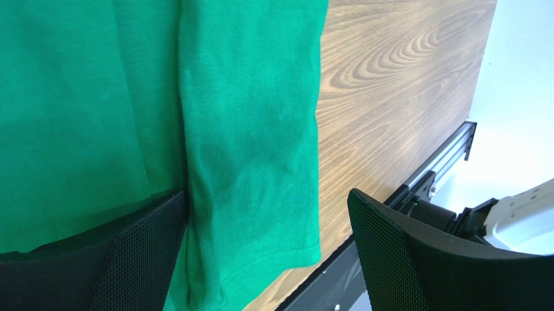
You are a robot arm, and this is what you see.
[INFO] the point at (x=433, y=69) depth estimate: 35 centimetres.
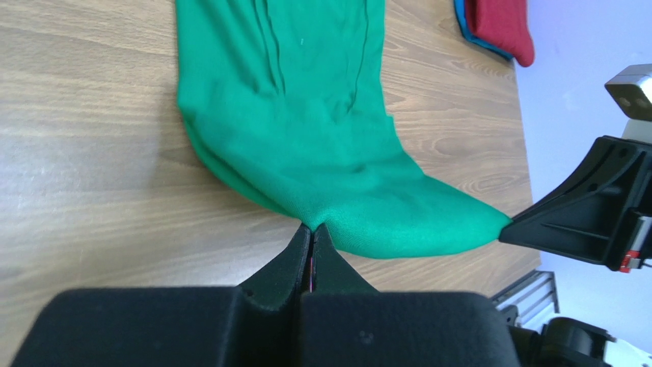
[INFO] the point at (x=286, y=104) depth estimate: 32 centimetres.
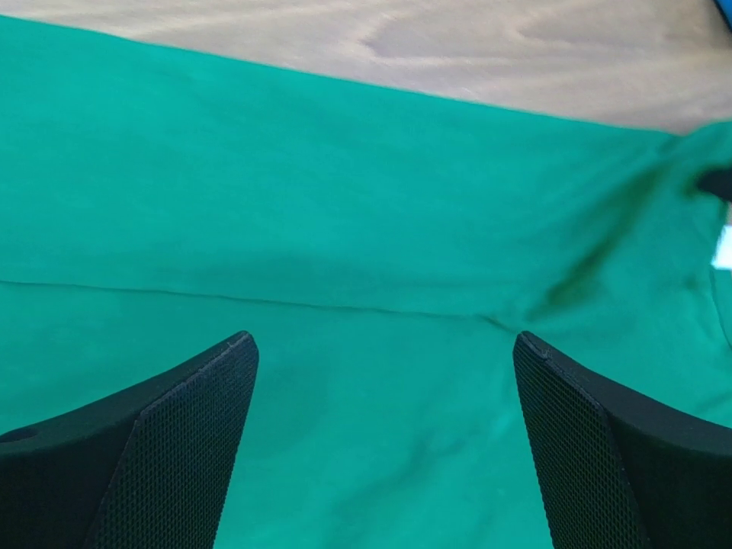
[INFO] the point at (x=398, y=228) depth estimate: 28 centimetres.
